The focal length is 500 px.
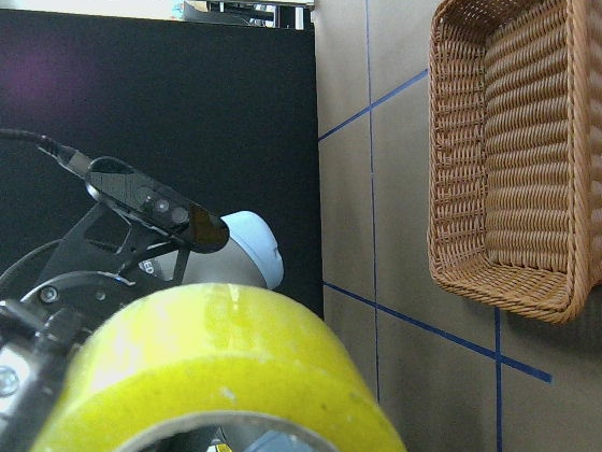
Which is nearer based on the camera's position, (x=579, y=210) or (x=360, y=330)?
(x=579, y=210)

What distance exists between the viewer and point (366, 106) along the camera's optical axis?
3.379 feet

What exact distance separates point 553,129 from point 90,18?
3.919 ft

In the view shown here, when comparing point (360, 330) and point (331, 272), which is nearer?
point (360, 330)

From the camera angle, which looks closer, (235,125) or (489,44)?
(489,44)

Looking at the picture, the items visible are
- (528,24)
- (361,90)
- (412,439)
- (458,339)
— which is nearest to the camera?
(528,24)

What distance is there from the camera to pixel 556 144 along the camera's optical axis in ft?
1.633

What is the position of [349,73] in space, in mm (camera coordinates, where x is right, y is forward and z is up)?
(110, 1121, 343)

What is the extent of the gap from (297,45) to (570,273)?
3.782ft

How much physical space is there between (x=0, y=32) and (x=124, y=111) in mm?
345

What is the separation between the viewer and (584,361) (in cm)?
48.5

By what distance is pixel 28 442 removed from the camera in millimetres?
166

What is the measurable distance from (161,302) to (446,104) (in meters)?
0.518

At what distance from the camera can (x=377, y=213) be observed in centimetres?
98.5

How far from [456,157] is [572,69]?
227 mm

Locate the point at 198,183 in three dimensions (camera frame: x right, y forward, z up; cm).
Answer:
(-27.8, 134.3, 11.5)

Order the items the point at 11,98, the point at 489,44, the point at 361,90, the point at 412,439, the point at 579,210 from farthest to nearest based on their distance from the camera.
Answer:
the point at 11,98 → the point at 361,90 → the point at 412,439 → the point at 489,44 → the point at 579,210

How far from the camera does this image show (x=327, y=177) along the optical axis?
132.6 cm

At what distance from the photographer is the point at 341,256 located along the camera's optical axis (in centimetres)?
123.4

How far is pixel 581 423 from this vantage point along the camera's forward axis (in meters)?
0.491

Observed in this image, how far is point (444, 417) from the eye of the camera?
753mm

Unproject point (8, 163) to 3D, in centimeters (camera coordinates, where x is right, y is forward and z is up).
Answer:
(-71.5, 120.1, 15.4)

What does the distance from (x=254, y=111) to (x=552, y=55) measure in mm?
968
